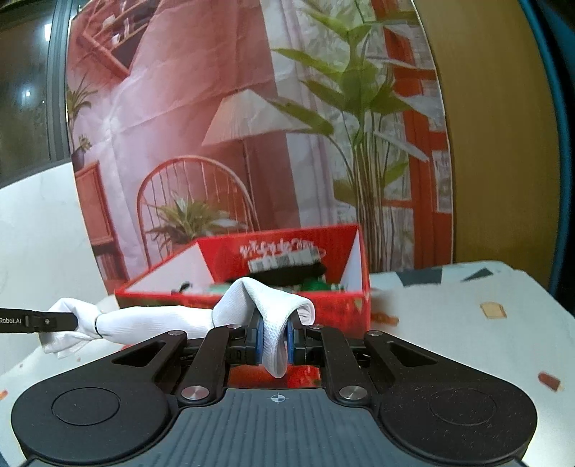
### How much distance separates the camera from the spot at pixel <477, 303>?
It's 34.3 cm away.

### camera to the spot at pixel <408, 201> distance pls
58.1 cm from the camera.

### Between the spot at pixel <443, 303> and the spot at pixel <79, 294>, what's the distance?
Approximately 138.5 cm.

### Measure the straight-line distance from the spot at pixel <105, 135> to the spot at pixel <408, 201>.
Roughly 95.8 cm.

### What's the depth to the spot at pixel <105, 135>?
The spot at pixel <105, 135> sits about 72.8 cm away.

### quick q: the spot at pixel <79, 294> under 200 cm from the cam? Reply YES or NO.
YES

